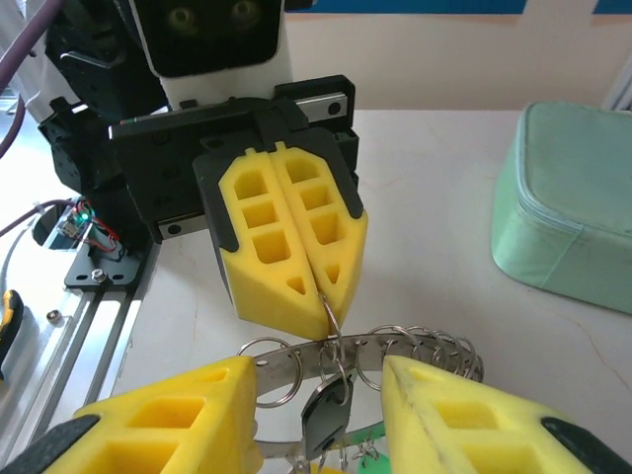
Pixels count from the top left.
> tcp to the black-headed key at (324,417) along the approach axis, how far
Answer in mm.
11 mm
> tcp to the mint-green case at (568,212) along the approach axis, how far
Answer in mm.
236 mm
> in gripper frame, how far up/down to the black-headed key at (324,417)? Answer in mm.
Down by 29 mm
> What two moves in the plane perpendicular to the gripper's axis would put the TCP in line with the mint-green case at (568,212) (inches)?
Right by 8.4 in / down by 2.2 in
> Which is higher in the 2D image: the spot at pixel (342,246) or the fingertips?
The spot at pixel (342,246)
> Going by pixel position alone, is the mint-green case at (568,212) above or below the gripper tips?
Above
